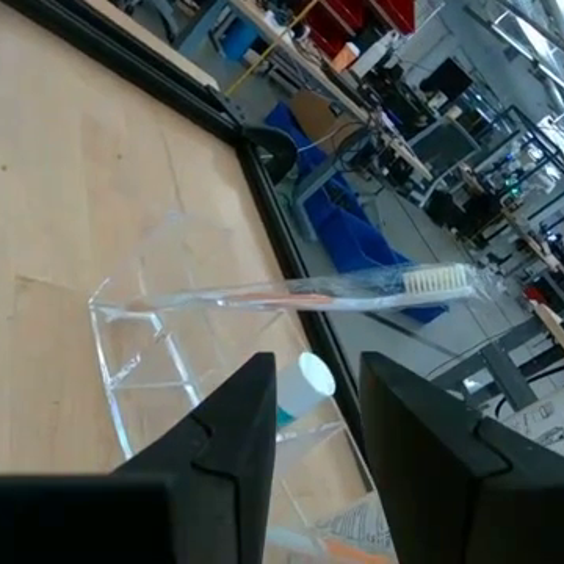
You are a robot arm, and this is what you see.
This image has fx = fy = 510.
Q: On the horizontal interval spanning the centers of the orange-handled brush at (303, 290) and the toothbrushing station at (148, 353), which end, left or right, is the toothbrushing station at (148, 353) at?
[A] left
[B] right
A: A
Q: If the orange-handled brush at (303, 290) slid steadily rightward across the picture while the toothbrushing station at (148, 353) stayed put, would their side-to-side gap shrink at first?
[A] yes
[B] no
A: B
